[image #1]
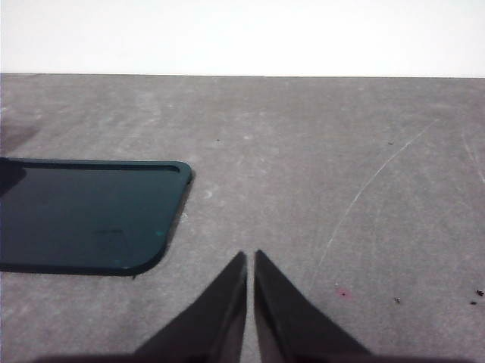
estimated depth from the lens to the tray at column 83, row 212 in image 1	32.6 centimetres
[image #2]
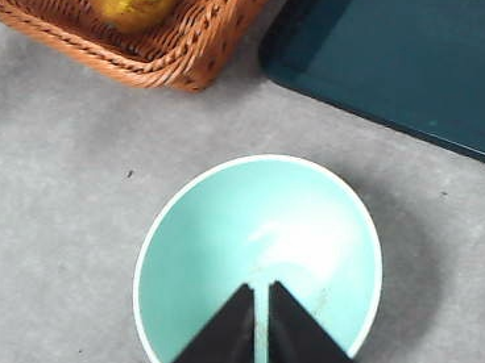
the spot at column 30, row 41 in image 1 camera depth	68.5 centimetres
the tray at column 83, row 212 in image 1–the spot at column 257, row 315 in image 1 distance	26.8 centimetres
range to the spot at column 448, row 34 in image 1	61.5 centimetres
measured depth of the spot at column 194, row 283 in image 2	31.3 centimetres
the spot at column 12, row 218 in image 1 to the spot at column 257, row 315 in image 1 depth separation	21.0 centimetres
